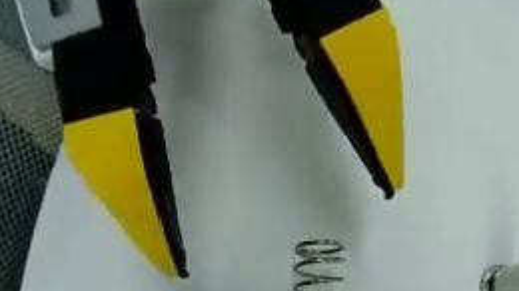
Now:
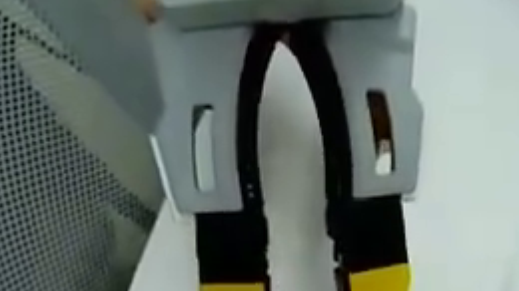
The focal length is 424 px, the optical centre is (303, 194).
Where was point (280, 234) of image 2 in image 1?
[196, 163]
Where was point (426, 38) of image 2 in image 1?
out of view
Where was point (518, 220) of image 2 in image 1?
[505, 118]
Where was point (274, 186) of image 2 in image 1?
[188, 107]
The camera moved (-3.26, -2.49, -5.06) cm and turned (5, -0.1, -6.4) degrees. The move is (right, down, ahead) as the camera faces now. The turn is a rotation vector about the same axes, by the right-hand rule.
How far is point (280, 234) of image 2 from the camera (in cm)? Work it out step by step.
Match in image 1: (196, 163)
Lens distortion: small
With the camera's turn undone = (196, 163) rotated by (-5, 0.1, 6.4) degrees = (199, 188)
Parallax in x = 199 - 280 = -81 px
Pixels from centre = 199 - 303 = -104 px
Depth = (focal length · move right - pixels from centre · move ahead) / parallax = (424 · (-3.26) - (-104) · (-5.06)) / (-81) = (-1382.24 - 526.24) / (-81) = -1908.48 / (-81) = 23.6 cm
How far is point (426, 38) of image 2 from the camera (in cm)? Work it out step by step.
Match in image 1: out of view, so can't triangulate
Estimated depth ≈ 28.9 cm
